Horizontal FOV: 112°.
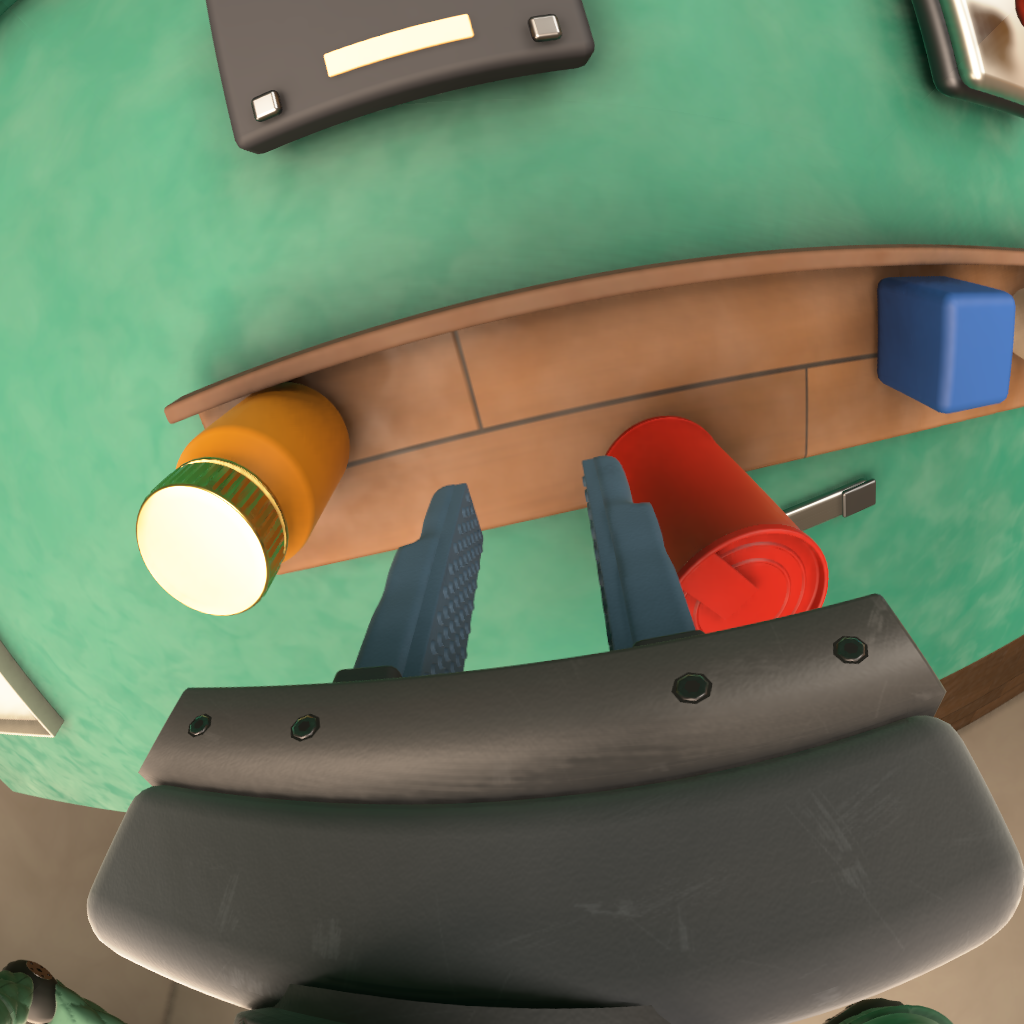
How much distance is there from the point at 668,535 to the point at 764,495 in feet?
0.119

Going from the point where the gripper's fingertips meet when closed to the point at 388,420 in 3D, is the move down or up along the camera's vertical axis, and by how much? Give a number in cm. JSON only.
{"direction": "up", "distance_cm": 3.4}

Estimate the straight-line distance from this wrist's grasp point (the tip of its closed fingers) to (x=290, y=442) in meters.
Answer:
0.080

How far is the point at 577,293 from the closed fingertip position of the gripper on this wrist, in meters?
0.075

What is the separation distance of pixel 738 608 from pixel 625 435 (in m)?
0.093

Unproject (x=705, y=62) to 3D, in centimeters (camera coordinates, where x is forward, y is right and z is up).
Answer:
(14.9, 7.9, 18.4)

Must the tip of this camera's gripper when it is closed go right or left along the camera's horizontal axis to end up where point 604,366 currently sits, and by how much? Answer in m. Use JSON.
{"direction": "right", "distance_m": 0.032}

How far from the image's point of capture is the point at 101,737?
33.8 centimetres

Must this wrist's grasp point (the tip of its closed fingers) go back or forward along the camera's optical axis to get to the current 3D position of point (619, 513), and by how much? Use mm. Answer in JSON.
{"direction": "back", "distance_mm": 38}

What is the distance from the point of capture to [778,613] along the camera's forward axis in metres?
0.151

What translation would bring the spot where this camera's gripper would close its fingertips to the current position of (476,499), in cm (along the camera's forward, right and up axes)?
(7.6, -2.1, 0.2)

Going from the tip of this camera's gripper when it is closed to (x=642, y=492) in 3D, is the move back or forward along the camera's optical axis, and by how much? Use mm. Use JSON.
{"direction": "forward", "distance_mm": 26}

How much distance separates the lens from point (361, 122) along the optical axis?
0.524ft

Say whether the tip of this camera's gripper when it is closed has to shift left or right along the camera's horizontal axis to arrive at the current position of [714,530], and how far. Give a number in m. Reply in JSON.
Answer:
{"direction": "right", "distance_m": 0.051}

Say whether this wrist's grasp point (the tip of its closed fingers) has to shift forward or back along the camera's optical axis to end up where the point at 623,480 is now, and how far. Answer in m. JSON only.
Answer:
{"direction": "back", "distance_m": 0.023}

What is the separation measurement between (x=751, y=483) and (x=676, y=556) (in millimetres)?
43

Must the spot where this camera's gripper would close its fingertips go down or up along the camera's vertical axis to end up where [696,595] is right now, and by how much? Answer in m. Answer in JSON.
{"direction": "down", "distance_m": 0.027}

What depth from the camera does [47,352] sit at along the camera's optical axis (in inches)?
7.41

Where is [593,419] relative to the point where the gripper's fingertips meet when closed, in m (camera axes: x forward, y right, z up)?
(0.061, 0.028, 0.035)

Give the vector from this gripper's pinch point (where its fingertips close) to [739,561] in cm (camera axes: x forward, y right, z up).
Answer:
(-1.3, 5.9, -1.7)
